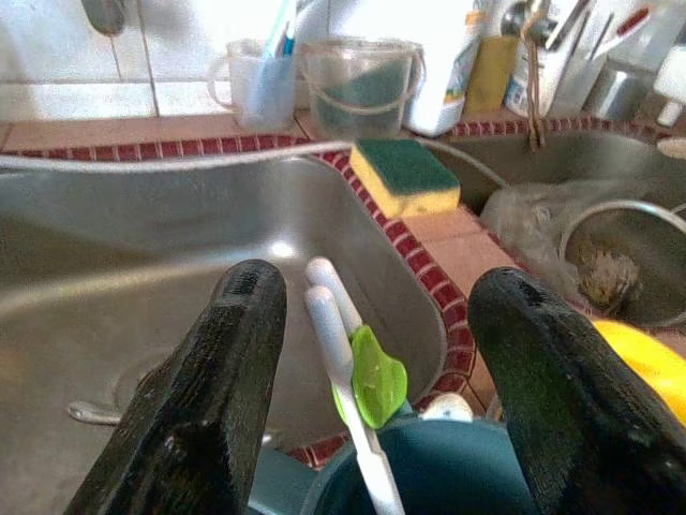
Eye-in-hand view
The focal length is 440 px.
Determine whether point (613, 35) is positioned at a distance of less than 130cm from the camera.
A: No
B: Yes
B

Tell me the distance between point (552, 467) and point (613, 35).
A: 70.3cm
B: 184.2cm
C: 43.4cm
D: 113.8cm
A

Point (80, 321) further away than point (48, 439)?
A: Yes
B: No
A

